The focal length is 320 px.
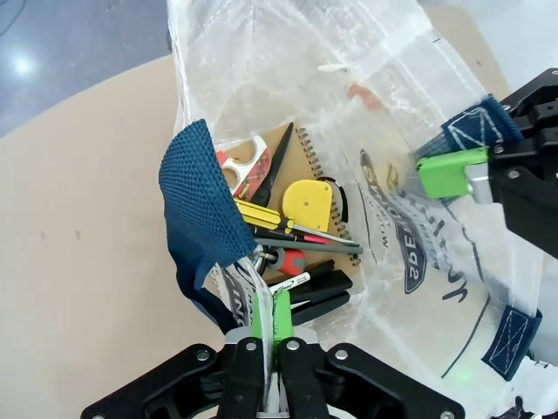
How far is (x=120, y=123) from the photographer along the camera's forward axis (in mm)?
380

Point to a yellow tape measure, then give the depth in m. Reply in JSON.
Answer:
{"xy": [306, 203], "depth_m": 0.343}

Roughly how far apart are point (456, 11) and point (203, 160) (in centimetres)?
73.4

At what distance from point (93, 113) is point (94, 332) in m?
0.293

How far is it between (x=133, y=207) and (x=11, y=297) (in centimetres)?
23.1

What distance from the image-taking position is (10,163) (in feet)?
1.111

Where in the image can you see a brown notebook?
[301,170]

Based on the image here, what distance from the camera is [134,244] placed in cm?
37.1

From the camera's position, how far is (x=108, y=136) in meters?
0.375

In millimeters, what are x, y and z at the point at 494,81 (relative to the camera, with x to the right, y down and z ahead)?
(477, -289, 516)

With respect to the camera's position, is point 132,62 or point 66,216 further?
point 132,62

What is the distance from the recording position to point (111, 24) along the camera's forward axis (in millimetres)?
1247

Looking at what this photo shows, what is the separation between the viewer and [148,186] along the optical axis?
1.250 feet

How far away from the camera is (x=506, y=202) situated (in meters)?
0.102

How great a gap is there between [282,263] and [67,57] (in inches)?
62.01

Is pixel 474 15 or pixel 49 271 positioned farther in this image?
pixel 474 15

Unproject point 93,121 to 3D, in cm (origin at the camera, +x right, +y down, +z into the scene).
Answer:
(-24.4, -12.9, 37.2)

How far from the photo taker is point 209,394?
0.327 ft

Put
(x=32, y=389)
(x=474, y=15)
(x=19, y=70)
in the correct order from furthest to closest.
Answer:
(x=19, y=70) → (x=474, y=15) → (x=32, y=389)
